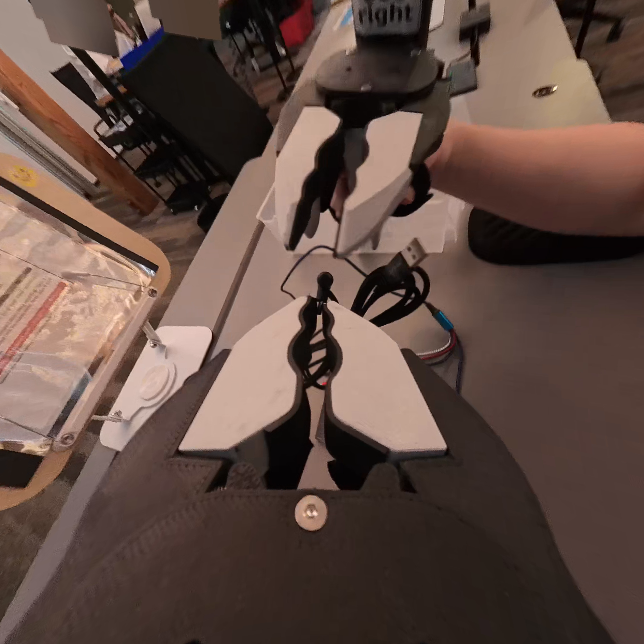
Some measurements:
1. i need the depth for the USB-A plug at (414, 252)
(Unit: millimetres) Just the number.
147
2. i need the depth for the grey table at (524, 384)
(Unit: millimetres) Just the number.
286
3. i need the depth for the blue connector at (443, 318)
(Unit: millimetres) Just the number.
323
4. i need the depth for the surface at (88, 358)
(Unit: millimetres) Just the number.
328
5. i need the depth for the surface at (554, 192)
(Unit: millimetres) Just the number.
268
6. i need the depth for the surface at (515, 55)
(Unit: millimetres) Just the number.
609
